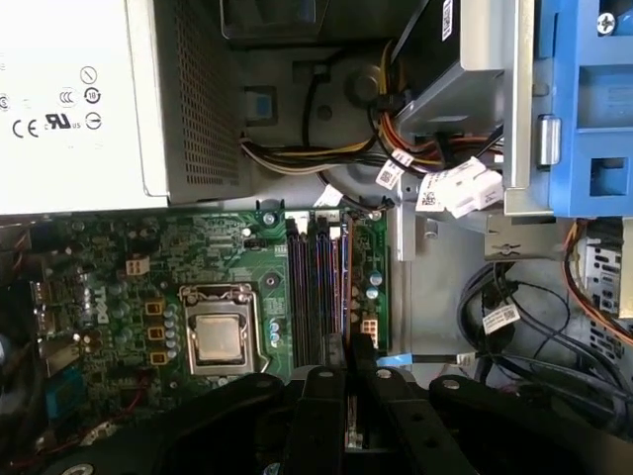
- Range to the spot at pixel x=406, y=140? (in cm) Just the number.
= 23.3
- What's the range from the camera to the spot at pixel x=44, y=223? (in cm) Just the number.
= 25.3
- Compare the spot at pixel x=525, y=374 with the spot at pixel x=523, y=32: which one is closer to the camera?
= spot at pixel x=523, y=32
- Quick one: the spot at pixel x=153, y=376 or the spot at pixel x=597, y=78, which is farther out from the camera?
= spot at pixel x=153, y=376
